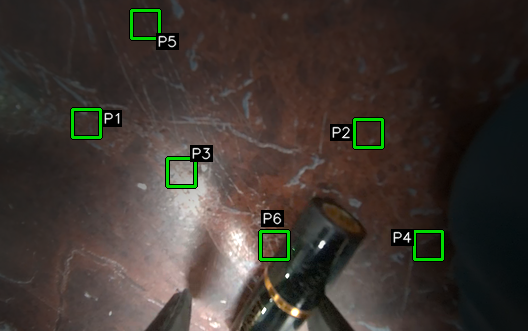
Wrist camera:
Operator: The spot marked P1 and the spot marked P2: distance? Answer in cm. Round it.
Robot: From the spot marked P1 to the spot marked P2 it is 10cm.
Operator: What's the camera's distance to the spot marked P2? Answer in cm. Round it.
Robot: The depth of the spot marked P2 is 7cm.
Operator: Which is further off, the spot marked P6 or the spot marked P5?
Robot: Between the spot marked P6 and the spot marked P5, the more distant from the lens is the spot marked P6.
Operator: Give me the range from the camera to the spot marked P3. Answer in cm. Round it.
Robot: The depth of the spot marked P3 is 8cm.
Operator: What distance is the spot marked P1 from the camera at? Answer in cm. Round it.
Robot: The depth at the spot marked P1 is 8cm.
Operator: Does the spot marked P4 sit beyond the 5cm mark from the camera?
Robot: yep
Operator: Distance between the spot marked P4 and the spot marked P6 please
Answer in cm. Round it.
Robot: Going straight from the spot marked P4 to the spot marked P6 covers 5cm.
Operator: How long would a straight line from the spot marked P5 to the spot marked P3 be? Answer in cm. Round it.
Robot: As the crow flies, the spot marked P5 to the spot marked P3 is 4cm.
